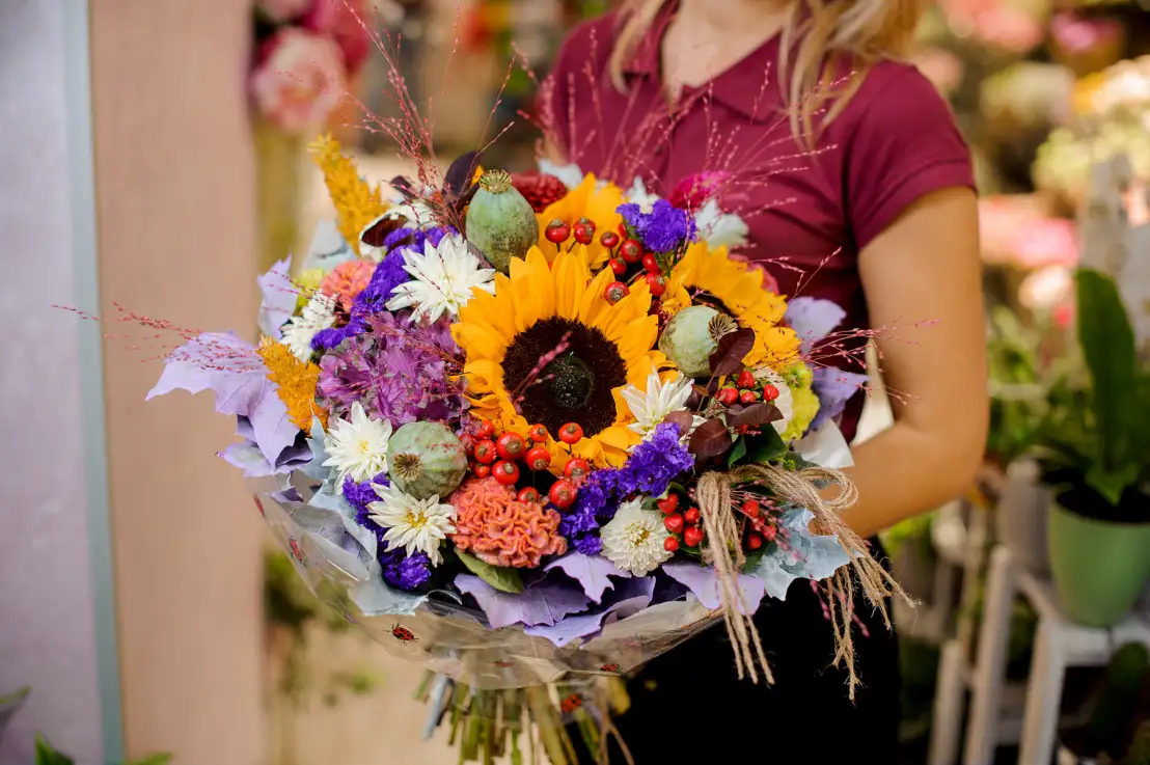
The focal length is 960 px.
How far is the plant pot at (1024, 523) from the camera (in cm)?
157.7
